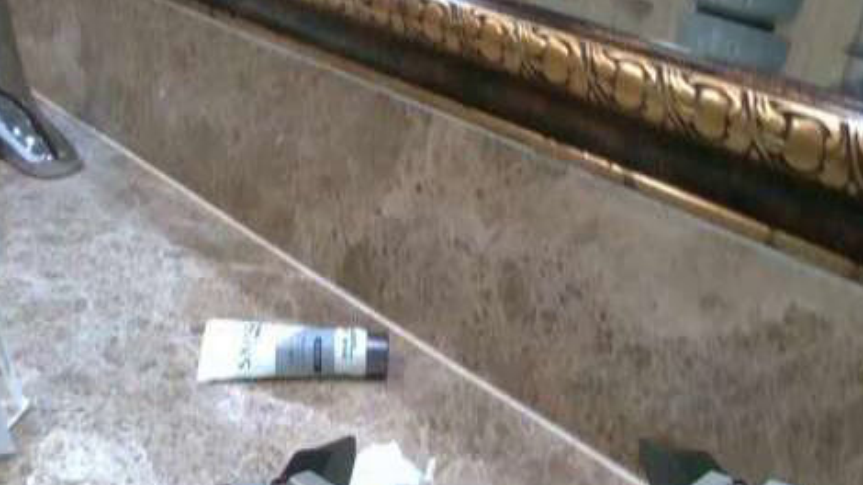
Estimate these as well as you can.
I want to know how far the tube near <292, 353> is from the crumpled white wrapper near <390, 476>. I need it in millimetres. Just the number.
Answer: 95
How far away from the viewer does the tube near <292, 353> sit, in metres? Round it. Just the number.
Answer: 0.37
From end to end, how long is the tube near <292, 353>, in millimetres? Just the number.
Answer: 118
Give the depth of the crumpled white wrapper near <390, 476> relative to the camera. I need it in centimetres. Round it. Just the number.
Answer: 31
